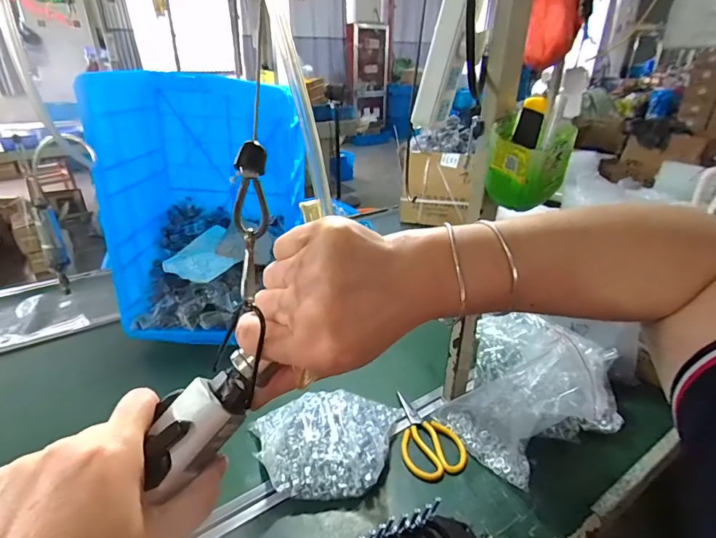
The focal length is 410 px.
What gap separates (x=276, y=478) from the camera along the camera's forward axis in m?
0.613

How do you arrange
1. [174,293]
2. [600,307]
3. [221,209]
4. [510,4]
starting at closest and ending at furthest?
[600,307] → [510,4] → [174,293] → [221,209]

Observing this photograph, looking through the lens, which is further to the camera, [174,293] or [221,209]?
[221,209]

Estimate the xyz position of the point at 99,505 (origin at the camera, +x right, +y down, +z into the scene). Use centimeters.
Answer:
(-10.7, 9.8, 17.4)

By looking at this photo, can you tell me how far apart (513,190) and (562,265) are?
1.028 feet

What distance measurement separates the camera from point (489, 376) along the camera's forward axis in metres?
0.732

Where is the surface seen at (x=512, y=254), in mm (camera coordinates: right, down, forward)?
(90, -9, 239)

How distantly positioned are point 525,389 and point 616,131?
6.285 ft

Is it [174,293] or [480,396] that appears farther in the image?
[174,293]

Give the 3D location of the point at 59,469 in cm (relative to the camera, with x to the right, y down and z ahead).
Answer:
(-12.8, 8.6, 17.9)

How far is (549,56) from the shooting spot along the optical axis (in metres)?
1.370

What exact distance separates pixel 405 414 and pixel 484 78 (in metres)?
0.569

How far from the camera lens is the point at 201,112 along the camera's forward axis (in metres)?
1.027

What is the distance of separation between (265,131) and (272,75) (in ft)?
0.520

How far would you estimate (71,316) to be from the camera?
1.047 metres

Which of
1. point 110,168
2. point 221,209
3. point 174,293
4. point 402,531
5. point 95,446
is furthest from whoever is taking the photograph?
point 221,209

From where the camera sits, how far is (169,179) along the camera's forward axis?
40.82 inches

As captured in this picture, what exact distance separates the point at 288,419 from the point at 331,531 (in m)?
0.169

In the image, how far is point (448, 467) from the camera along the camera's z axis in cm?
66.8

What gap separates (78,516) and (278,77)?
3.418ft

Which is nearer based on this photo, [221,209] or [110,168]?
[110,168]

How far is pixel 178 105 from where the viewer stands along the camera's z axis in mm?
1008

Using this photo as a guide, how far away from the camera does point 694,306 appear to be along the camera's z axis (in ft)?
0.779
